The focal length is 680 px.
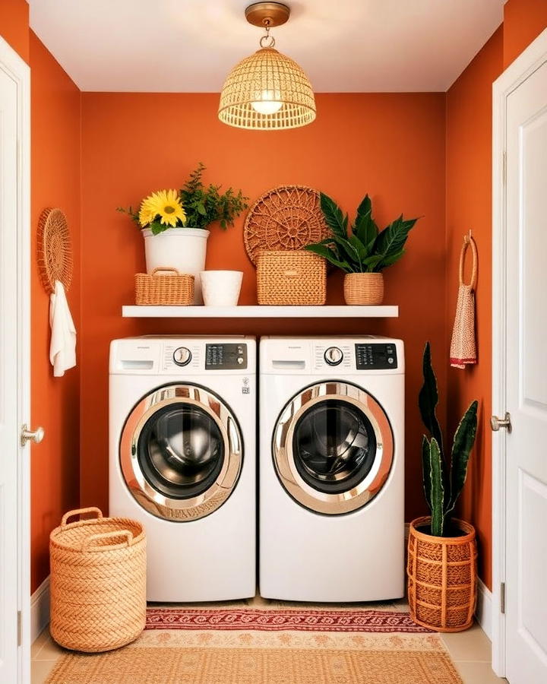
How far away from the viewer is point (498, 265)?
94.0 inches

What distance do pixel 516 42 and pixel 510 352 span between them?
1025mm

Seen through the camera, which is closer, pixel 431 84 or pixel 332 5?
pixel 332 5

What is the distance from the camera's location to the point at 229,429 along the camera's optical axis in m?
2.98

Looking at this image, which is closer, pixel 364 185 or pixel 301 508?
pixel 301 508

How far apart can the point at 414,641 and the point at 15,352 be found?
1919 mm

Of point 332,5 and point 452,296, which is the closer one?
point 332,5

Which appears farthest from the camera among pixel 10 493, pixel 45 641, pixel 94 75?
pixel 94 75

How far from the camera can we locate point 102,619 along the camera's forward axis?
8.54 ft

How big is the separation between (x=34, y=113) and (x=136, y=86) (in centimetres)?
77

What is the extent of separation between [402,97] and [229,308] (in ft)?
4.85

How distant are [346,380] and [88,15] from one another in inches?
71.1

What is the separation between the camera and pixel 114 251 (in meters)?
3.55

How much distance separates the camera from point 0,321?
6.79 feet

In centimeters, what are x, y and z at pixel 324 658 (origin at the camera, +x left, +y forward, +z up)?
(-19, 261, -122)

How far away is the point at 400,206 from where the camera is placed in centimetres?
357

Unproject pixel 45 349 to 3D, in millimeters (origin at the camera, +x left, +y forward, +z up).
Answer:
(989, 2941, -31)

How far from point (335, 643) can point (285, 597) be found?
1.20 feet

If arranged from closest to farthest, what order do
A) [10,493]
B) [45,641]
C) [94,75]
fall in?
[10,493]
[45,641]
[94,75]

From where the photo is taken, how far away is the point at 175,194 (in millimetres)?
3309

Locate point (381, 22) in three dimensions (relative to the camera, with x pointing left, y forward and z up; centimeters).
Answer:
(-43, 269, 127)

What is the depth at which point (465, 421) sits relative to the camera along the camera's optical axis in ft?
9.36

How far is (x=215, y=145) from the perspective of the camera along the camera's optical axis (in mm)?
3545
